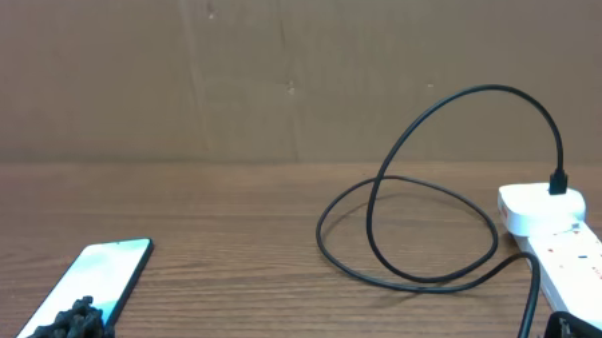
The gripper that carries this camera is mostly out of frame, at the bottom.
Which way is the phone, left or right of the gripper jaws? Reply in plain English. Answer: From the hand's current position, the phone is to the left.
Measured only along the gripper's pointing direction, how far away from the fingertips is the phone? Round it. Reply in plain English. Answer: Along the tool axis, the phone sits beyond the tool tip by 27 cm.
